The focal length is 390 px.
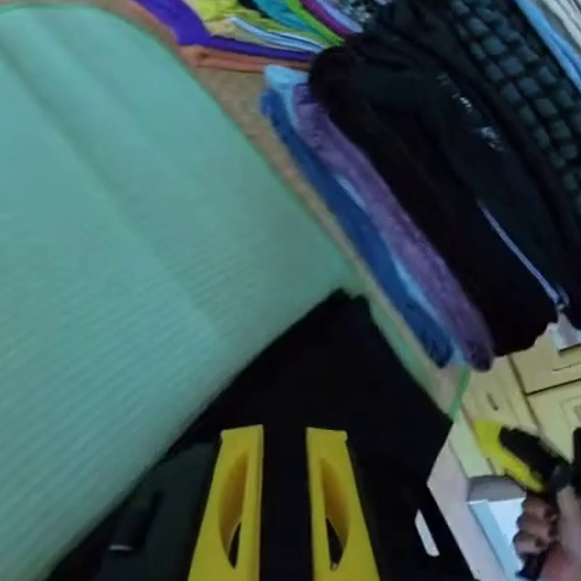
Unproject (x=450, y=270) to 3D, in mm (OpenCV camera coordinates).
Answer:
(262, -45, 648)

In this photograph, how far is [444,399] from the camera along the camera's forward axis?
673 mm

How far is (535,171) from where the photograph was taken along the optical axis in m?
0.530

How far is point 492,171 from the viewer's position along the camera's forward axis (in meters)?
0.551

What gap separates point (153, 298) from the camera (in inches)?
15.58

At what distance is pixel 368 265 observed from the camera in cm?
69.9

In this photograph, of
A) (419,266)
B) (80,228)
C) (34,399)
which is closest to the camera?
(34,399)

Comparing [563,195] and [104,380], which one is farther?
[563,195]

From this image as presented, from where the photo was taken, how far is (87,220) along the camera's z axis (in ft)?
1.289

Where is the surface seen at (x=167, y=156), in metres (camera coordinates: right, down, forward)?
(-0.156, -0.186, 0.517)

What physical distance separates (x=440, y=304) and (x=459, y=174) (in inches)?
8.82

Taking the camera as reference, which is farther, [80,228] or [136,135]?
[136,135]

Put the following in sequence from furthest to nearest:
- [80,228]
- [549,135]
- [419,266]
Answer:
[419,266], [549,135], [80,228]

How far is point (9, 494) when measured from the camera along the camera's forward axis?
0.222 meters

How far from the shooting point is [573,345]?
158.6 cm

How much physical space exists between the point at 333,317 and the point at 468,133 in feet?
1.099

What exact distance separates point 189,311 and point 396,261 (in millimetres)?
401

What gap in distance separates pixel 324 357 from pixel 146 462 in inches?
10.09

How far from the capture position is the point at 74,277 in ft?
1.155

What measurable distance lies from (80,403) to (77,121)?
359 mm

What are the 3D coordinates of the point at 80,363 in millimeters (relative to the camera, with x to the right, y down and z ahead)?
(-182, 52, 314)

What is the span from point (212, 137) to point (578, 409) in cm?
198.5
